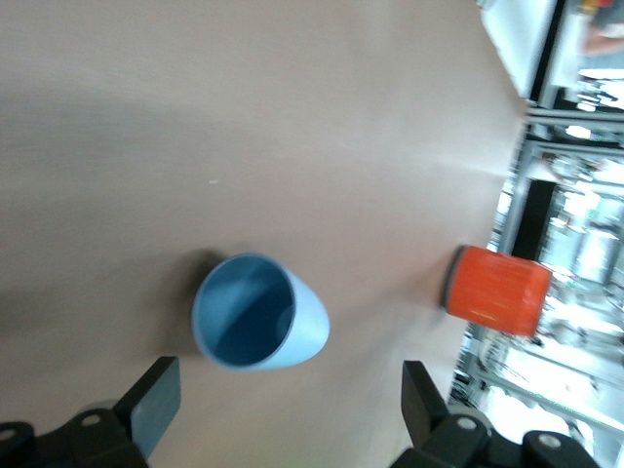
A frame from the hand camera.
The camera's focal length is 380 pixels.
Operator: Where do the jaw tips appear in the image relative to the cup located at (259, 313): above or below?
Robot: below
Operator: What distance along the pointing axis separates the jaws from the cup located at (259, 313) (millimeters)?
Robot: 144 mm
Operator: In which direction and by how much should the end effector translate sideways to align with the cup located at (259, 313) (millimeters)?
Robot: left by 35 mm
